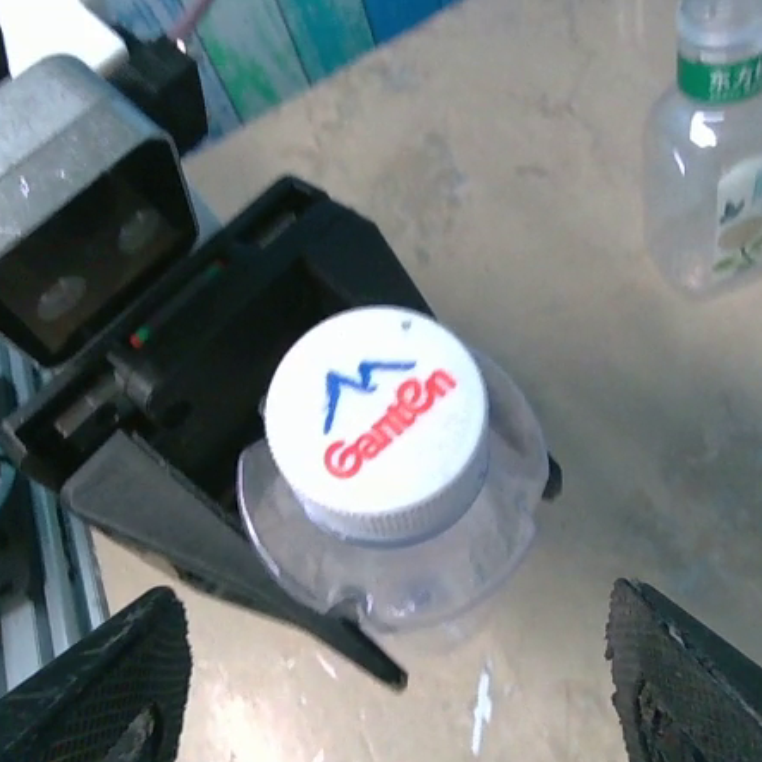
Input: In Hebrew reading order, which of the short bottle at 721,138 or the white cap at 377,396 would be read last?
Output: the white cap
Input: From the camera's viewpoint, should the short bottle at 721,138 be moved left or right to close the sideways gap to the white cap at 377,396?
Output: left
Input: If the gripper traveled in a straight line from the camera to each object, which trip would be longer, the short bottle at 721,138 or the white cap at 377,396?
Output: the short bottle
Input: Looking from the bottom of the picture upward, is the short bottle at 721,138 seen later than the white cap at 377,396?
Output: yes
